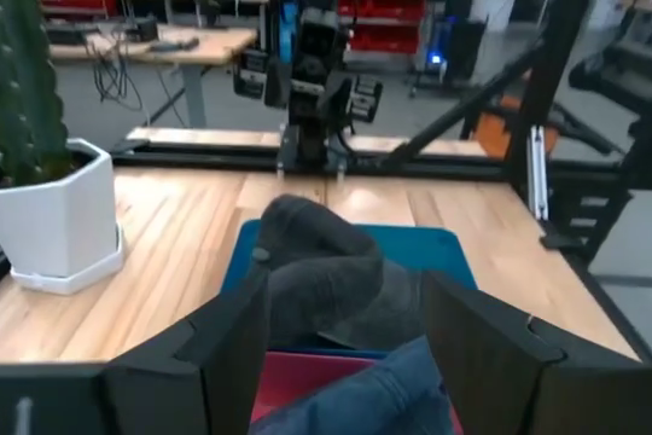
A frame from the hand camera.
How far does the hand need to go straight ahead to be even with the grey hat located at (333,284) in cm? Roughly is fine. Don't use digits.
Twenty centimetres.
